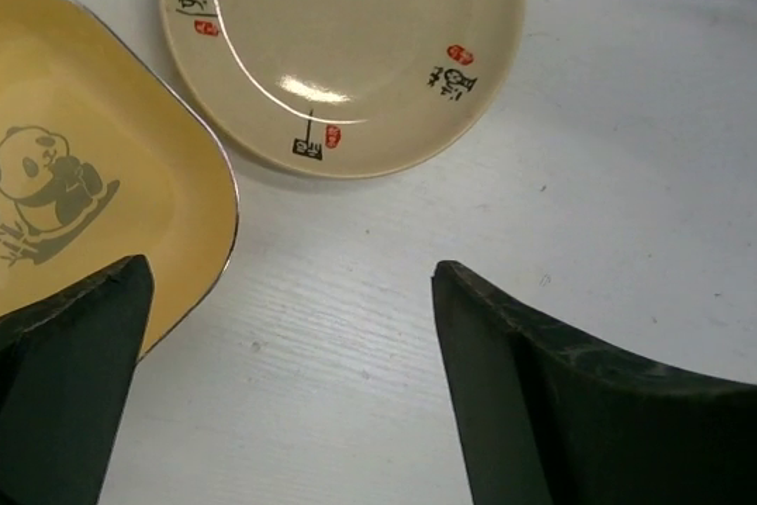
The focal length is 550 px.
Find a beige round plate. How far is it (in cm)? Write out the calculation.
Location: (342, 3)
Opposite edges: (163, 21), (521, 21)
Size in the image = 521 − 163 = 358 px
Real size ≈ 14.9 cm
Depth = focal length × real size ÷ size in the image = 550 × 14.9 ÷ 358 = 22.9 cm
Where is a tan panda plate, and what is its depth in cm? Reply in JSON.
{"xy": [35, 158], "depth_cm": 22.6}
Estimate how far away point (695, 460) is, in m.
0.051
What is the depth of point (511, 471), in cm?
9.0
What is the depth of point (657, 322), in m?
0.280
